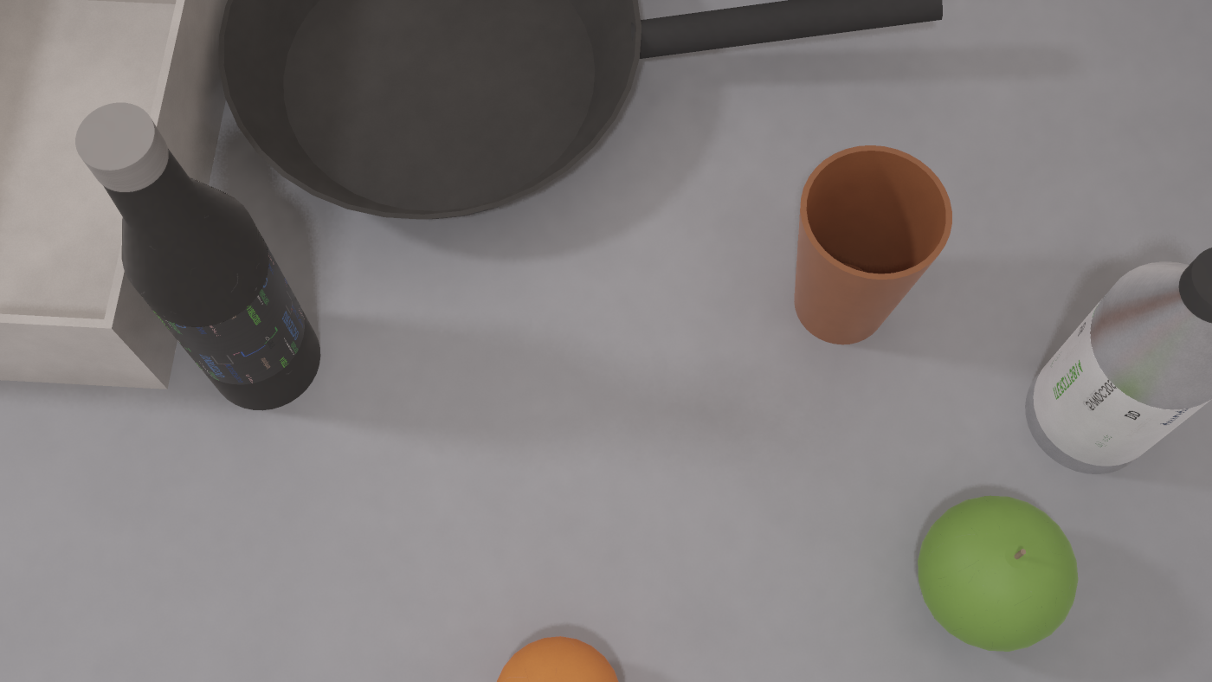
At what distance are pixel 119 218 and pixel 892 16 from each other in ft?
1.475

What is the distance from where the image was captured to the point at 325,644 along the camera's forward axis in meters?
0.648

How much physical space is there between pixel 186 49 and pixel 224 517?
0.254 m

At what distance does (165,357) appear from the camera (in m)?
0.695

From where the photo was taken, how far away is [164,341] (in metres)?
0.692

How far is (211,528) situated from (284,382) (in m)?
0.084

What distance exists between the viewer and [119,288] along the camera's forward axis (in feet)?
2.067

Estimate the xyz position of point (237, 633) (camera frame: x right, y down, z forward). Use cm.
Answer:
(-18.5, 14.7, 65.0)

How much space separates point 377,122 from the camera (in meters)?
0.759

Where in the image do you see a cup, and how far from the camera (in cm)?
(867,234), 69.2 cm

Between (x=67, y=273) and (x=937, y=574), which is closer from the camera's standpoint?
(x=937, y=574)

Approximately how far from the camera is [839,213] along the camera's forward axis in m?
0.677

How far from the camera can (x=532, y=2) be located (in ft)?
2.594

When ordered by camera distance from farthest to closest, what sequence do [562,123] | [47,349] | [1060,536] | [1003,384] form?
1. [562,123]
2. [1003,384]
3. [47,349]
4. [1060,536]

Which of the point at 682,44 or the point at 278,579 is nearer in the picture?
the point at 278,579

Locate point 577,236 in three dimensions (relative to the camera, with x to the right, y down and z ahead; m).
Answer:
(-0.016, -0.059, 0.734)

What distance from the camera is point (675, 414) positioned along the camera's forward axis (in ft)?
2.274

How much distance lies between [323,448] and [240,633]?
0.103m
